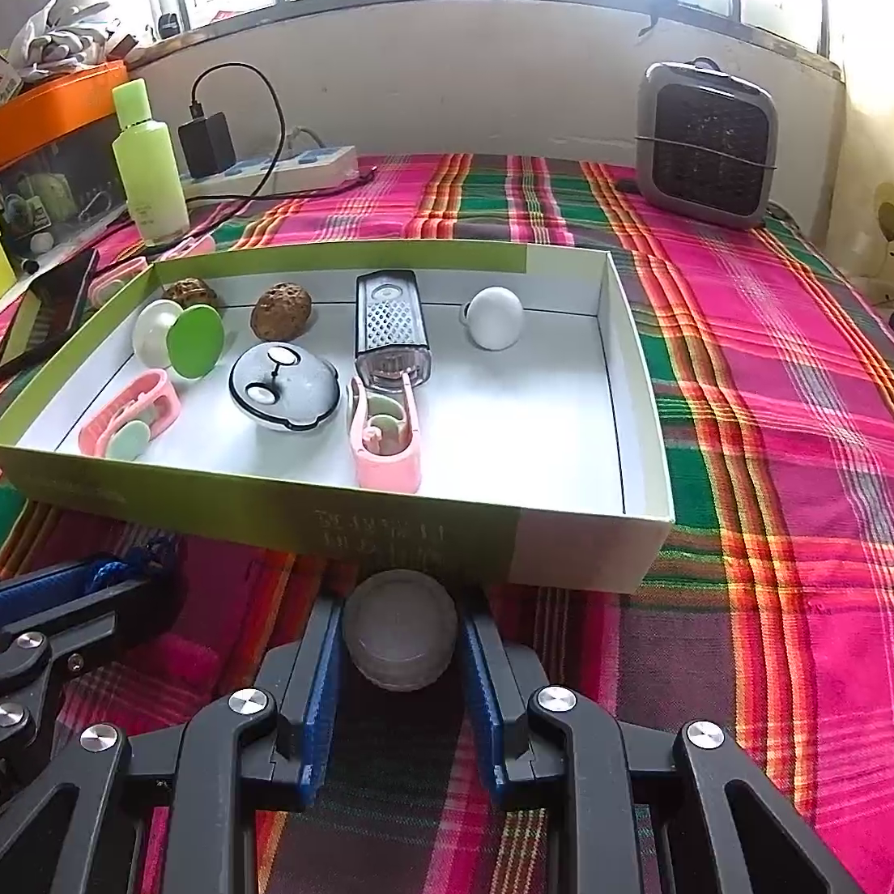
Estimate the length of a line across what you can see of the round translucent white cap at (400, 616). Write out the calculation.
True size ≈ 3.0 cm
Edge pixels: (400, 569), (400, 691)
Apparent size = 691 - 569 = 122 px
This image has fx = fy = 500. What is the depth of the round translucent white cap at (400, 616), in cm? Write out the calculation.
Depth = focal length × true size / apparent size = 500 × 3.0 / 122 = 12.3 cm
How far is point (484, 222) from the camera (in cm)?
30.3
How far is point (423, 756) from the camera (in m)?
0.108
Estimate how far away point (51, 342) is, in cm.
26.1
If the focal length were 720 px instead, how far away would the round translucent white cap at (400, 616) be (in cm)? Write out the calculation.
Depth = focal length × true size / apparent size = 720 × 3.0 / 122 = 17.7 cm
